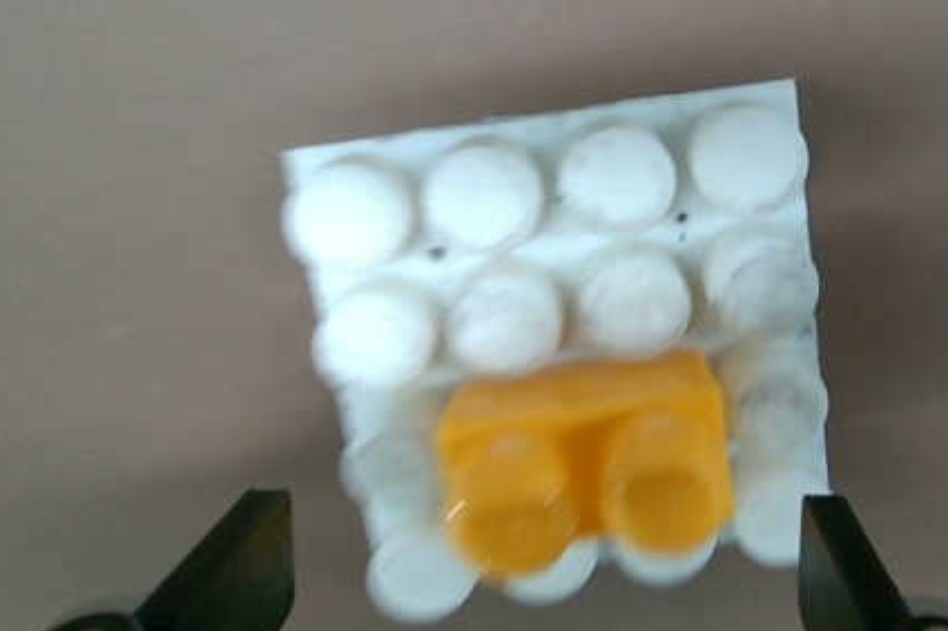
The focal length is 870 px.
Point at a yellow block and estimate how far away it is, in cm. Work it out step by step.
Position in the image: (587, 458)
Opposite edges: (444, 492), (725, 443)
Size in pixels = sqrt((725 - 444)**2 + (492 - 443)**2) = 285 px
True size ~ 6.0 cm
Distance = focal length * true size / size in pixels = 870 * 6.0 / 285 = 18.3 cm
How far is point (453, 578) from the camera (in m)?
0.223
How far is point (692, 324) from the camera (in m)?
0.226
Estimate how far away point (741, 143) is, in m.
0.205
